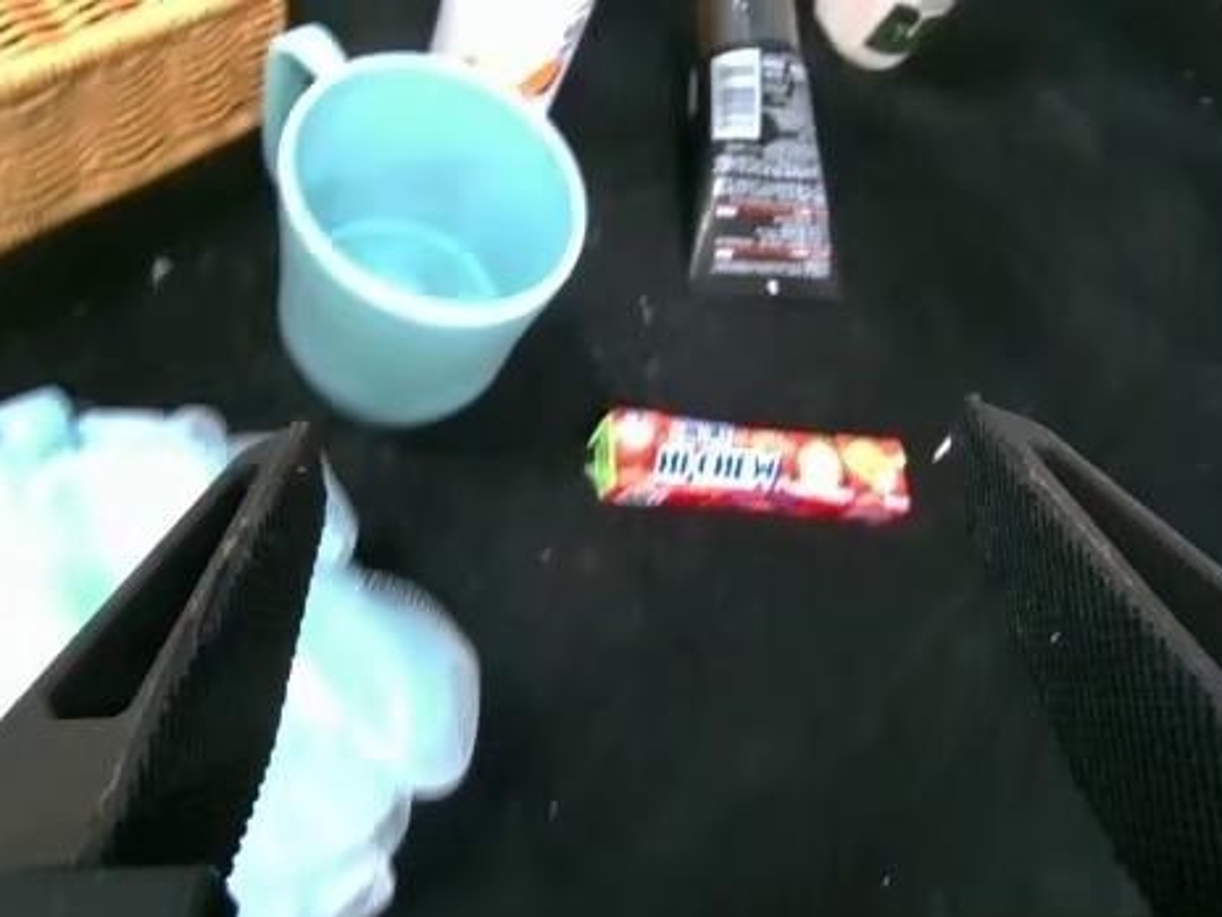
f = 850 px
Seen from the camera, of the red Hi-Chew stick and the teal mug the further one is the red Hi-Chew stick.
The true width of the red Hi-Chew stick is 0.029 metres.
